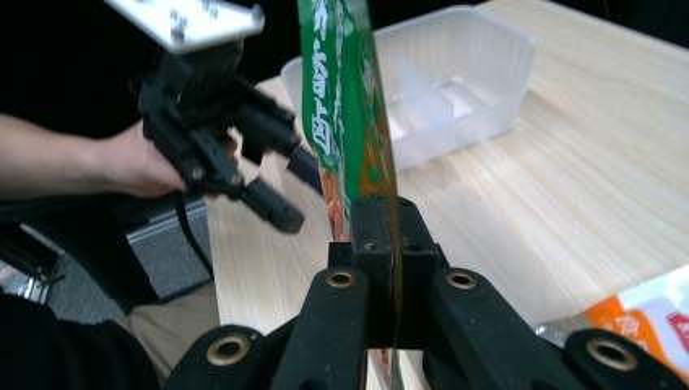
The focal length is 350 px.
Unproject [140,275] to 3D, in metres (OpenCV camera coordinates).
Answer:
(-0.315, 0.125, 0.544)

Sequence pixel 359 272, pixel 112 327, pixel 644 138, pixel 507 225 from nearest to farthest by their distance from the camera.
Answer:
pixel 359 272, pixel 507 225, pixel 644 138, pixel 112 327

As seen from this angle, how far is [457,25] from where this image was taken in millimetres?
420

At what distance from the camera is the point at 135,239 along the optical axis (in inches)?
51.87

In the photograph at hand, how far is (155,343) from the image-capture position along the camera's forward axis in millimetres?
387

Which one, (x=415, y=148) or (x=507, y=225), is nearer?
(x=507, y=225)

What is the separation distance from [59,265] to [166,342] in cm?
126.7

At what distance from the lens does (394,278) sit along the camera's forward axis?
76 mm

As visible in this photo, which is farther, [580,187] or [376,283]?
[580,187]

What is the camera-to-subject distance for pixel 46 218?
1.348 ft

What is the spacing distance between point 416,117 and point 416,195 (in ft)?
0.405

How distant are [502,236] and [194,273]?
1.087m

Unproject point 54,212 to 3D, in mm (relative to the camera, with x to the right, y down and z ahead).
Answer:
(-334, 20, 405)

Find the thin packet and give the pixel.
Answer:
[342, 90]

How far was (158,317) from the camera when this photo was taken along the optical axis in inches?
16.08

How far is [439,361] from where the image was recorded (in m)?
0.071

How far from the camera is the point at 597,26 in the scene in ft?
1.646

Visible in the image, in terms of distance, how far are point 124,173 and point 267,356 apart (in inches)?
11.22
